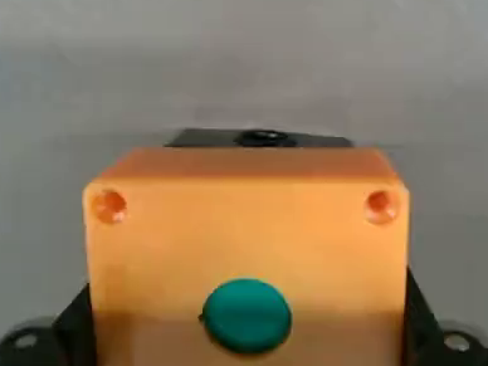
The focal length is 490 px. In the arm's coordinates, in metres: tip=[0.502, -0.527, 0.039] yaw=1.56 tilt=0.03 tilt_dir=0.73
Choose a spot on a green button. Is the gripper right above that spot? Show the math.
Green button: at (247, 316)
Where the gripper would land: (259, 277)
Error right in the image ≈ -0.001 m
Error up in the image ≈ 0.009 m (measured parallel to the ground, though from here the point appears below the landing spot)
Image right, in the arm's axes = (cos(yaw), sin(yaw)) = (cos(1.56), sin(1.56)) = (0.011, 1.000)
Image up, in the arm's axes = (-sin(yaw), cos(yaw)) = (-1.000, 0.011)
Move = error right · image right + error up · image up = -0.001 · (0.011, 1.000) + 0.009 · (-1.000, 0.011) = (-0.009, -0.001) m
Target = tip + move = (0.502, -0.527) + (-0.009, -0.001) = (0.493, -0.528) m
Length of the move = √((-0.009)² + (-0.001)²) = 0.009 m
Lined up (within 0.02 m)? 0.009 < 0.02, so yes
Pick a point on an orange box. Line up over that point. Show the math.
Orange box: at (244, 263)
Where the gripper would land: (259, 277)
Error right in the image ≈ -0.001 m
Error up in the image ≈ 0.022 m
Image right, in the arm's axes = (cos(yaw), sin(yaw)) = (cos(1.56), sin(1.56)) = (0.011, 1.000)
Image up, in the arm's axes = (-sin(yaw), cos(yaw)) = (-1.000, 0.011)
Move = error right · image right + error up · image up = -0.001 · (0.011, 1.000) + 0.022 · (-1.000, 0.011) = (-0.022, -0.001) m
Target = tip + move = (0.502, -0.527) + (-0.022, -0.001) = (0.480, -0.528) m
Length of the move = √((-0.022)² + (-0.001)²) = 0.022 m
Lined up before moving (within 0.02 m)? 0.022 ≥ 0.02, so no
